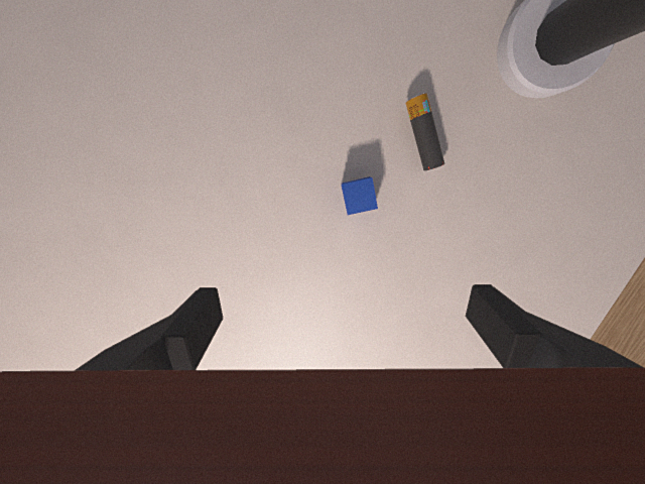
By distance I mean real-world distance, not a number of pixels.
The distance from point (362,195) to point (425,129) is 3.4 in.
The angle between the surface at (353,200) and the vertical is 90°.
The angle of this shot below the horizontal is 74°.
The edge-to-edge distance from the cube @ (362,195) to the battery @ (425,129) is 2.1 in.
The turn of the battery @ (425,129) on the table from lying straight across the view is 70°.
